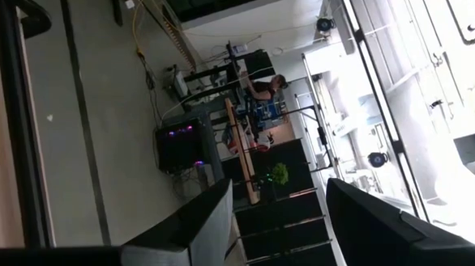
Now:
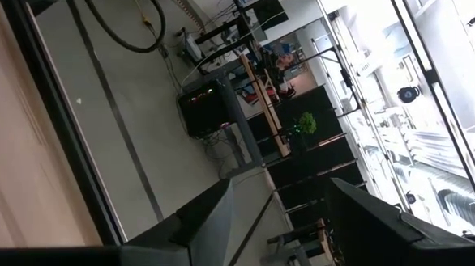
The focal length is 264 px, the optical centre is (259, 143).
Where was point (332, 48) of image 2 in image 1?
[312, 107]
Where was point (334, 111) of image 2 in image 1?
[307, 165]
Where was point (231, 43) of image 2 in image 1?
[218, 86]
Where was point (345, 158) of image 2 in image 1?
[313, 213]
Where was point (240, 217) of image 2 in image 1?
hidden
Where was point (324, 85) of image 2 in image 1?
[301, 139]
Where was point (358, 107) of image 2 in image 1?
[331, 165]
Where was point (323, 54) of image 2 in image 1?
[304, 111]
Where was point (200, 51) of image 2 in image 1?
[187, 88]
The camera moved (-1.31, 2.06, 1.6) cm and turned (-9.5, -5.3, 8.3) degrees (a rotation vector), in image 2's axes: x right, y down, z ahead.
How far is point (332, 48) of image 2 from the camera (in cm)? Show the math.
In image 1: (312, 107)
Lens distortion: small
Without the rotation = (312, 107) rotated by (9.5, 5.3, -8.3) degrees = (331, 50)
Shift in y = 50 − 48 = 2 px, too small to triangulate
Depth ≈ 410.4 cm
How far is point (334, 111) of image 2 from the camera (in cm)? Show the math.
In image 1: (307, 165)
Lens distortion: small
Without the rotation = (307, 165) rotated by (9.5, 5.3, -8.3) degrees = (332, 112)
Shift in x = 332 − 334 = -2 px, too small to triangulate
Depth ≈ 412.7 cm
